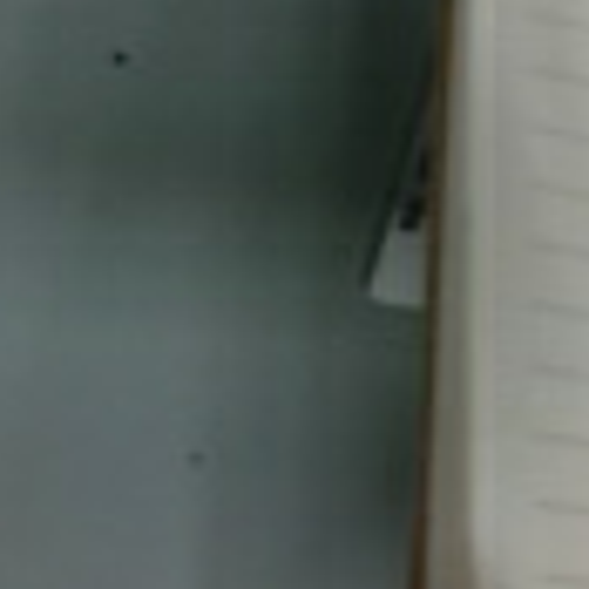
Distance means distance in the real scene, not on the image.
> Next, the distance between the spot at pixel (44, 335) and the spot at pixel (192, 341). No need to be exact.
It's about 4 cm.
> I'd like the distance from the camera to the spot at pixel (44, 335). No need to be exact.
Approximately 29 cm.
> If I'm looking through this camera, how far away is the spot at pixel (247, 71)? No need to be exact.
27 cm, roughly.
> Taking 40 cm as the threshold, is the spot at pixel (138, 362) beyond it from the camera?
no
